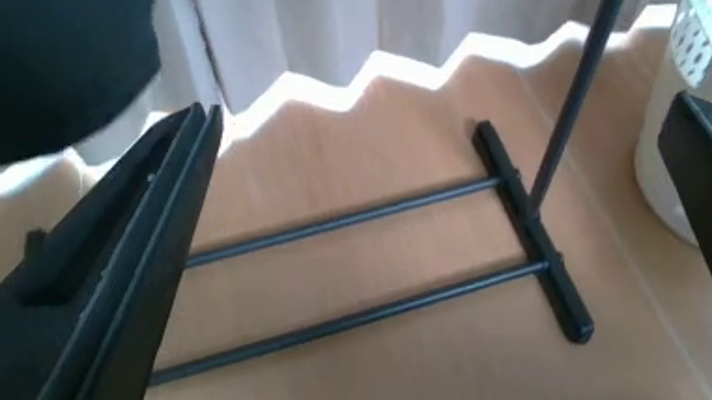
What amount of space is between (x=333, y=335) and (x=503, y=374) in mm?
255

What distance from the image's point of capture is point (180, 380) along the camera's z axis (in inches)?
35.80

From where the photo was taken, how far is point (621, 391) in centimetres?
87.0

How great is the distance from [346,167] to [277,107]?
192 millimetres

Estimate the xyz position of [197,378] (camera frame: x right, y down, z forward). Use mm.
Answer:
(-224, 252, 909)

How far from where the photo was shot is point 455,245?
3.285 feet

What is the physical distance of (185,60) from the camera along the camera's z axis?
0.944 m

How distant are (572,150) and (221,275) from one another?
0.651 meters

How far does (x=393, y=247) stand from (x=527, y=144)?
32.4 centimetres

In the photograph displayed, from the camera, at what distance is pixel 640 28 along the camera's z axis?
1252mm

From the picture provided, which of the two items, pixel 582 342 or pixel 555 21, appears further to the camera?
pixel 555 21

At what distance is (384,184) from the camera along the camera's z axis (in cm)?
106.4

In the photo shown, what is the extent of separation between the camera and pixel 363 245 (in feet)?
3.306

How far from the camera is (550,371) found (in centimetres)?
89.1

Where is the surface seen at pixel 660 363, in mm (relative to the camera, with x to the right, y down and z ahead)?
(448, 240, 887)

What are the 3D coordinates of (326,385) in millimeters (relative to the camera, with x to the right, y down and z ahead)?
(-40, 261, 895)

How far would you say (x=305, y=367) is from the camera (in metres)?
0.910

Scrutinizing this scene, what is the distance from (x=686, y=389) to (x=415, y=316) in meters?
0.402

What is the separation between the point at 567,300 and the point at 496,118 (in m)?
0.378
